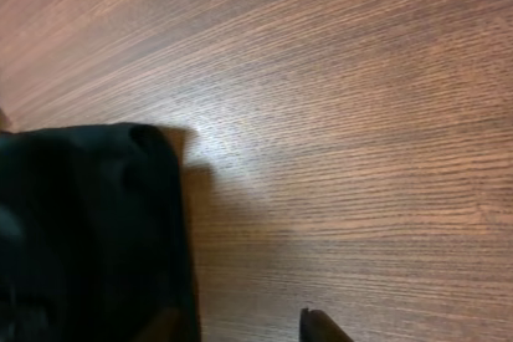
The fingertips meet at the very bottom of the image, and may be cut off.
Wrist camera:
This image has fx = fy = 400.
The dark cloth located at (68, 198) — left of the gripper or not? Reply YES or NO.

YES

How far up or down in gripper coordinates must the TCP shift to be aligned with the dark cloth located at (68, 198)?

79 mm down

